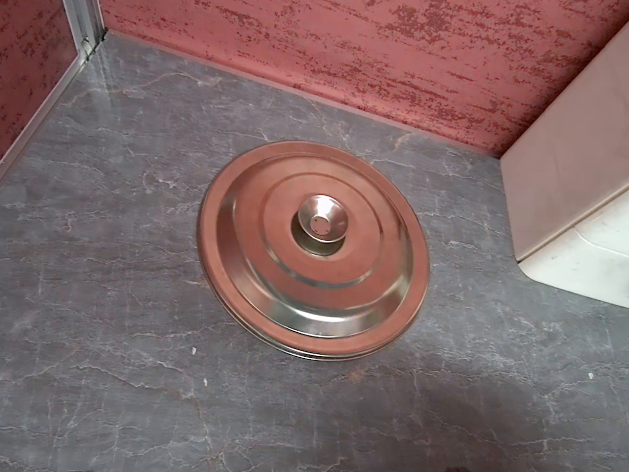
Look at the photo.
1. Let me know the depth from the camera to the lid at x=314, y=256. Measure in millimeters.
The camera is 375 mm from the lid at x=314, y=256.
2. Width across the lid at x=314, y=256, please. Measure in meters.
0.259 m
